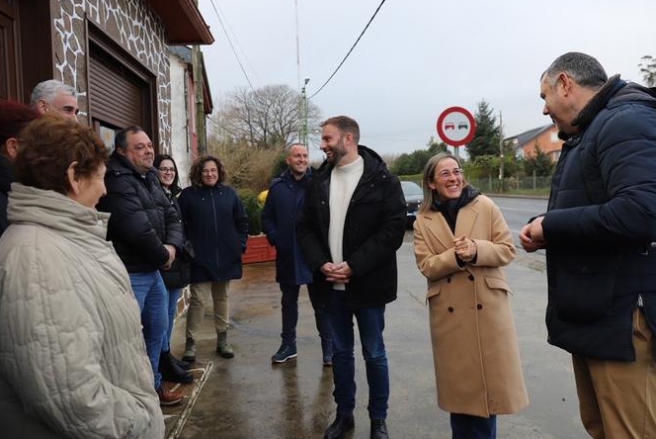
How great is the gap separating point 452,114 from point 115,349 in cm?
785

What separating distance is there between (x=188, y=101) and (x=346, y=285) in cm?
879

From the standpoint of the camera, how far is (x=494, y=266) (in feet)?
9.41

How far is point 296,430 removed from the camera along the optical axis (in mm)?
3424

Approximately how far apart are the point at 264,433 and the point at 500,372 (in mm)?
1564

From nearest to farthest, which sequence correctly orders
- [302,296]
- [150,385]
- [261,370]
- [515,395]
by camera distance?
[150,385], [515,395], [261,370], [302,296]

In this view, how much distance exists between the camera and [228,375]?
4.43m

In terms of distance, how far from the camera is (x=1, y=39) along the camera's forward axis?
3436 millimetres

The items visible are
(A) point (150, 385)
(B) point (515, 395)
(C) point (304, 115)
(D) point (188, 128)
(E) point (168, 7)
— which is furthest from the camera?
(C) point (304, 115)

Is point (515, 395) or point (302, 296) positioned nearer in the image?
point (515, 395)

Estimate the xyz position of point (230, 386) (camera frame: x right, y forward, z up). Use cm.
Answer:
(-78, 419, -133)

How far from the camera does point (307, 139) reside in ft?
100

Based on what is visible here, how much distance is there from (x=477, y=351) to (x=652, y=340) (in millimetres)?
1007

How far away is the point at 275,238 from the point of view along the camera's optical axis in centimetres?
495

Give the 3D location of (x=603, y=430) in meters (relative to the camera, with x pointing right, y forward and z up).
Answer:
(1.18, 2.24, -0.90)

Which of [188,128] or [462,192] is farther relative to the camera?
[188,128]

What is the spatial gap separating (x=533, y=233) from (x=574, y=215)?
19 centimetres

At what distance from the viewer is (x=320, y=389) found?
410cm

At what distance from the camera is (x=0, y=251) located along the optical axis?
1480 mm

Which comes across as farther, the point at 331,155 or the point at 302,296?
the point at 302,296

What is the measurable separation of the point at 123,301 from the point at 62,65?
2792 millimetres

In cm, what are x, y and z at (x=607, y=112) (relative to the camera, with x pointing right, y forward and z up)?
(106, 199, 41)

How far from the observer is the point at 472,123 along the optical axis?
331 inches
